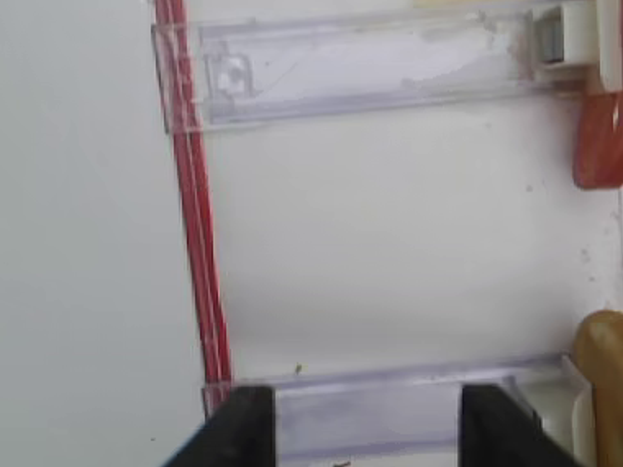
Operator: depth of the red strip at x=190, y=151
Robot: 30.4 cm
Operator: Is point x=112, y=38 at less than 60 cm from the camera?
Robot: yes
Operator: Tell me the distance from the viewpoint to point x=143, y=161.
Robot: 30.6 cm
Operator: Given the white table at x=0, y=231 and the point at x=622, y=59, return the one farther from the camera.
Robot: the white table
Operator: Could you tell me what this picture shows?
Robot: It shows a close-up of a white surface with clear plastic pieces, red strips running down the left, red and brown objects at the right edge, and dark gripper fingers at the bottom.
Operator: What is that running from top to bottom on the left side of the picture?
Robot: It's a pair of thin red strips lying side by side.
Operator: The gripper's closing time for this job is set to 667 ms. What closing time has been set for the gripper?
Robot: 667 ms.
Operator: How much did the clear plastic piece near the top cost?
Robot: I can't tell from the photo.
